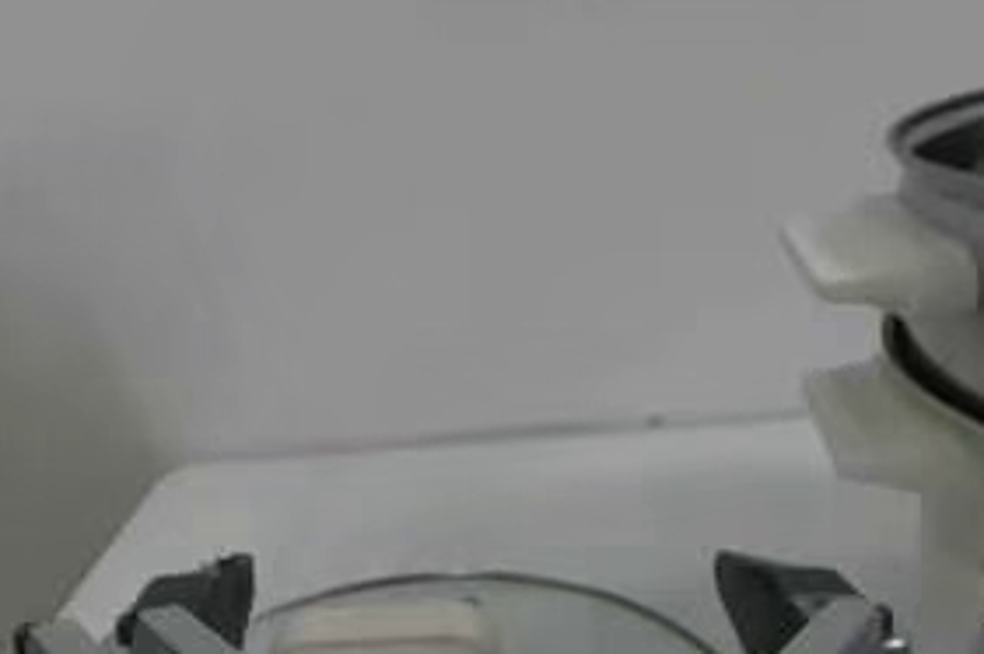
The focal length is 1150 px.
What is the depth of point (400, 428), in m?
0.75
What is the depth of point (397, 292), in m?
0.73
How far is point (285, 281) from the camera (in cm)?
73.1
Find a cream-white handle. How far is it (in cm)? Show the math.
Location: (880, 260)
Edges: (789, 255), (968, 255)
Apparent span = 968 − 789 = 179 px
Physical span ≈ 5.3 cm
Depth = focal length × physical span ÷ apparent span = 1150 × 5.3 ÷ 179 = 34.1 cm
